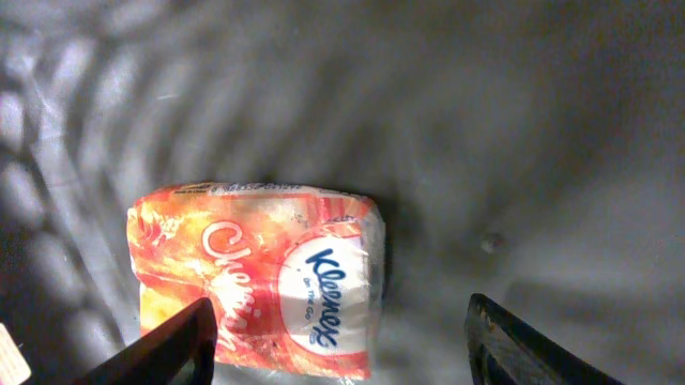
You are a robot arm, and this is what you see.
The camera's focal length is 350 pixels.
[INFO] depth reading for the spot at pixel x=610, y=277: 11 cm
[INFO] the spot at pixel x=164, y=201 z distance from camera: 10 cm
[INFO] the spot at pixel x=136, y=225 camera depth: 10 cm
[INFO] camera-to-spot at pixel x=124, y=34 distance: 11 cm
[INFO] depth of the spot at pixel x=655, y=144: 9 cm
